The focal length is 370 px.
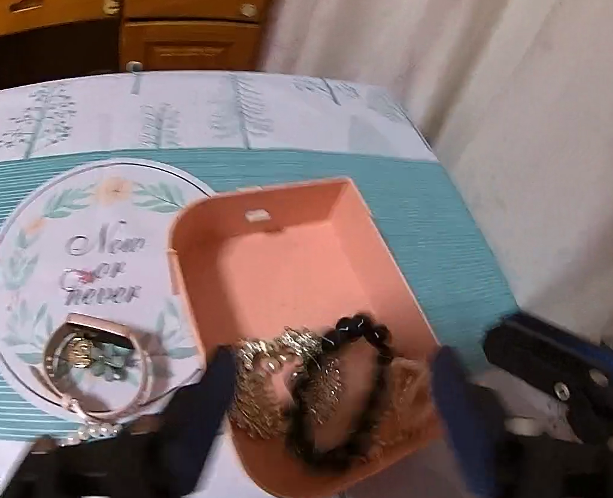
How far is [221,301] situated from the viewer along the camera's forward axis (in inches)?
8.96

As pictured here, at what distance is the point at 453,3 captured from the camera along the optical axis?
12.73 inches

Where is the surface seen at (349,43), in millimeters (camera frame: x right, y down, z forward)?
(64, -330, 525)

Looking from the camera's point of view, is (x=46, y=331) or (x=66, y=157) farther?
(x=66, y=157)

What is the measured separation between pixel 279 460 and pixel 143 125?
0.29 meters

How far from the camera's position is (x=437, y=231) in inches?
12.76

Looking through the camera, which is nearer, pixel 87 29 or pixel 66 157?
pixel 66 157

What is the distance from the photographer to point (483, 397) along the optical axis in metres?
0.08

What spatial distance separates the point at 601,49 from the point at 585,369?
0.24 metres

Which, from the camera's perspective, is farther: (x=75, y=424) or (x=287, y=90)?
(x=287, y=90)

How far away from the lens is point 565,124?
0.751 feet

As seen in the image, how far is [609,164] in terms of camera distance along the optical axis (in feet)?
0.65

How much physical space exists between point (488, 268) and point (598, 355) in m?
0.24

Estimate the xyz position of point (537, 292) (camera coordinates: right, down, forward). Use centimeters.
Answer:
(20.8, 3.9, 28.4)

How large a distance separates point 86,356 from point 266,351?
4.28 inches

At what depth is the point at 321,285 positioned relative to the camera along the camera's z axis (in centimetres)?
25.6

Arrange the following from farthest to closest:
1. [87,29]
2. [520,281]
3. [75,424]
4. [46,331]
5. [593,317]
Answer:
[87,29]
[520,281]
[593,317]
[46,331]
[75,424]

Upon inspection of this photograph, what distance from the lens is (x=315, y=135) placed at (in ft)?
1.16

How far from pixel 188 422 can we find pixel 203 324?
0.14m

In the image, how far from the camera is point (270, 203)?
24.1 centimetres

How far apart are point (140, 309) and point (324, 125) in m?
0.26

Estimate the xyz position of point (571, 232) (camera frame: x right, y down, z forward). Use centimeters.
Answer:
(21.5, -1.5, 24.4)

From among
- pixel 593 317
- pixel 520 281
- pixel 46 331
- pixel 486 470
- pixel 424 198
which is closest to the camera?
pixel 486 470
